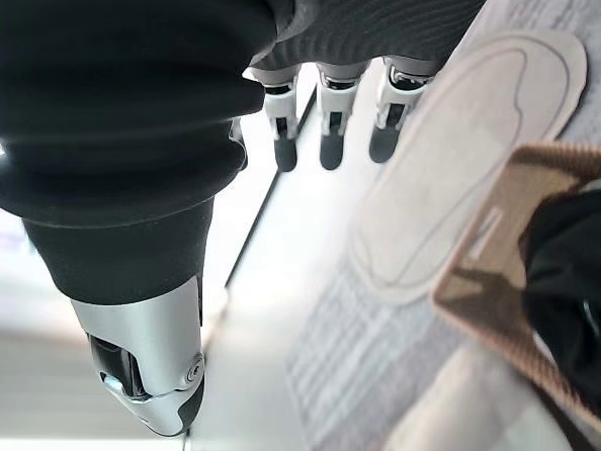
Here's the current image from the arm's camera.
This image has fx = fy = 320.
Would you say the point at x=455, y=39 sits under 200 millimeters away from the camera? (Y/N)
Y

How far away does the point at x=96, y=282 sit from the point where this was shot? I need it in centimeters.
6.0 centimeters

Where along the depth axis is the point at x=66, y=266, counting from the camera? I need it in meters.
0.059 meters

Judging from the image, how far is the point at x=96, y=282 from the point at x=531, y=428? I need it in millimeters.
461 millimeters

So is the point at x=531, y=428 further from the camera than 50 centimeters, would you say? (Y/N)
N

